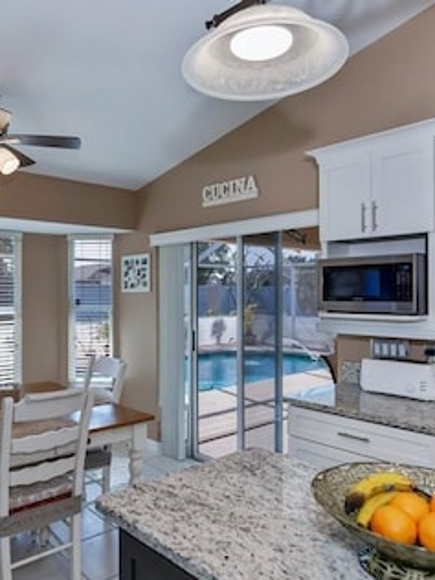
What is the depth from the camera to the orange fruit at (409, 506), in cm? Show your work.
Edges: (394, 492), (427, 513)
True size parallel to the image plane ≈ 6.9 cm
Size in pixels = √((427 - 394)² + (513 - 492)²) = 39 px
Focal length ≈ 480 px
Distance from the camera = focal length × true size / size in pixels = 480 × 6.9 / 39 = 84.9 cm
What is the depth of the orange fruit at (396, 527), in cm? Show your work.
Edges: (372, 515), (417, 537)
True size parallel to the image plane ≈ 8.4 cm
Size in pixels = √((417 - 372)² + (537 - 515)²) = 50 px
Distance from the camera = focal length × true size / size in pixels = 480 × 8.4 / 50 = 80.6 cm
